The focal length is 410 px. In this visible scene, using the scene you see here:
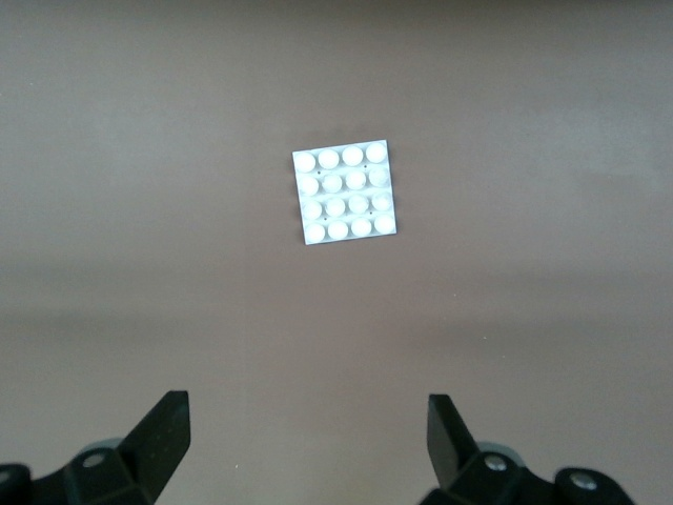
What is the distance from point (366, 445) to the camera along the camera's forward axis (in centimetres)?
60.9

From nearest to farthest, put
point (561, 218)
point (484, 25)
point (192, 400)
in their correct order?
point (484, 25), point (561, 218), point (192, 400)

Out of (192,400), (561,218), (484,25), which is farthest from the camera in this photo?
(192,400)

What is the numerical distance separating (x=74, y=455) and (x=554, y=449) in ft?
2.386

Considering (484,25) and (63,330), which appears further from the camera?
(63,330)

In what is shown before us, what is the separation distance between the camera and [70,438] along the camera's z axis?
0.611 m

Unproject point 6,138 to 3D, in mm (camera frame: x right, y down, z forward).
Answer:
(-452, -158, 549)

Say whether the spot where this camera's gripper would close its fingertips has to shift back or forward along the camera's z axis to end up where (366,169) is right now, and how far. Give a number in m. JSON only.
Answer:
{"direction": "forward", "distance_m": 0.383}

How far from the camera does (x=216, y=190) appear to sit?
55.9 centimetres

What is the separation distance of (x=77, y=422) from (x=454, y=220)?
2.074 ft

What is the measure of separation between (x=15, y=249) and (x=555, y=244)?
30.00 inches

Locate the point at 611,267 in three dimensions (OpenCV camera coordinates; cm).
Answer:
(38.4, 1.9, 56.8)

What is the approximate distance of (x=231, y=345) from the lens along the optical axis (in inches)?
23.23

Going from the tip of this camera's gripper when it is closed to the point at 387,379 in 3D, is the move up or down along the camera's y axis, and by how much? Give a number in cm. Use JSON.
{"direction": "down", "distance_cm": 12.3}

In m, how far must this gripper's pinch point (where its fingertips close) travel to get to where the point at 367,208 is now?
0.413

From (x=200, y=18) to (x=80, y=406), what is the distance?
22.81 inches

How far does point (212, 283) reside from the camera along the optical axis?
22.75 inches

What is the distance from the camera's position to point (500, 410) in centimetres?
59.9

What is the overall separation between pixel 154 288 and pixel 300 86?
347mm

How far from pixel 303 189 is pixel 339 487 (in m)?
0.453

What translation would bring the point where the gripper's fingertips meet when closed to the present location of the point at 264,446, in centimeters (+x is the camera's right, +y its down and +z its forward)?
(-10.2, 23.1, 44.7)

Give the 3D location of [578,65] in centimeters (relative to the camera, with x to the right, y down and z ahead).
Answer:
(31.5, -24.7, 52.9)

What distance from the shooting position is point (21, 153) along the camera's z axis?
552 mm

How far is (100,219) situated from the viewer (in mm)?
565

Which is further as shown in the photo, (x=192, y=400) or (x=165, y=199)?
(x=192, y=400)

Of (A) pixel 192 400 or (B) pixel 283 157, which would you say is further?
(A) pixel 192 400

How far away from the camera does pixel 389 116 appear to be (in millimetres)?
542
